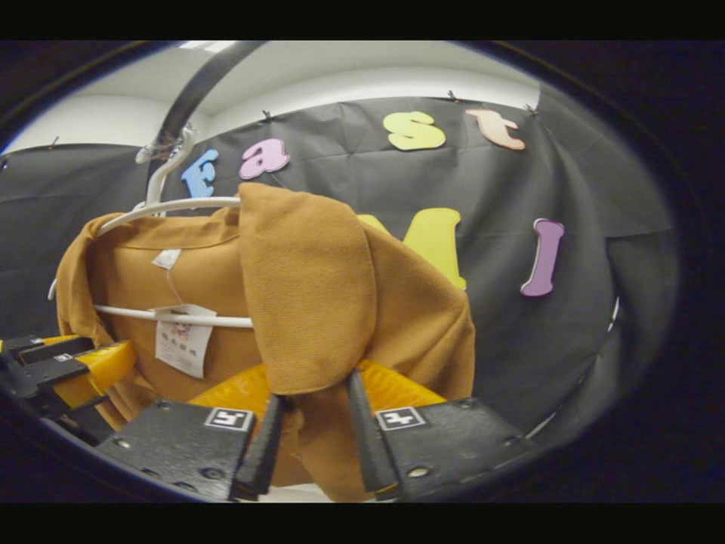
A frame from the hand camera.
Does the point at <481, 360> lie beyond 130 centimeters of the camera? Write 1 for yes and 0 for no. 0
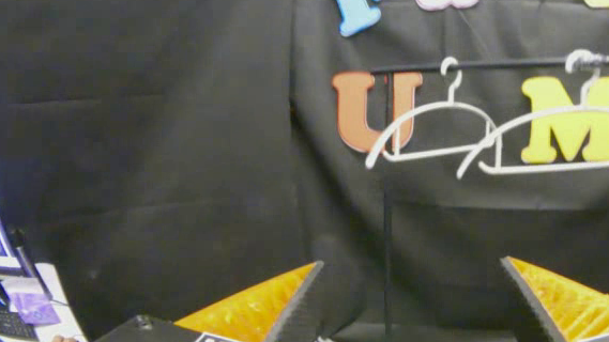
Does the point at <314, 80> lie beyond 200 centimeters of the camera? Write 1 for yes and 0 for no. 0
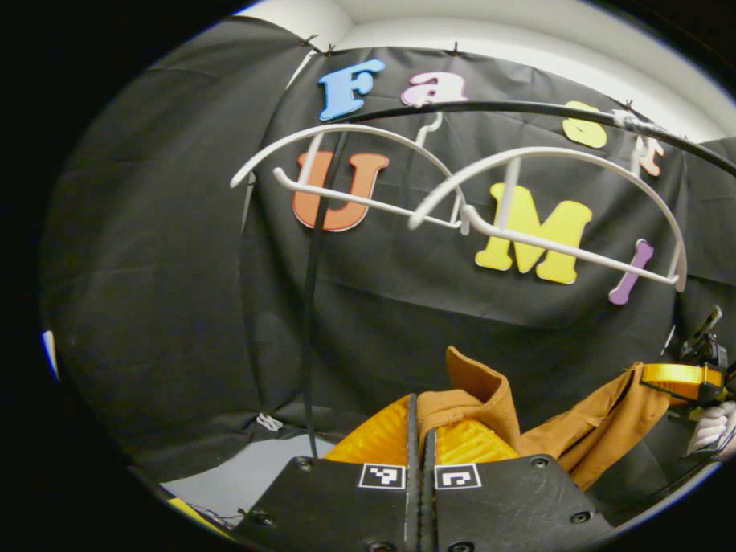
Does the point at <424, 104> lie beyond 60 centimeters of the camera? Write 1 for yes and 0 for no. 0
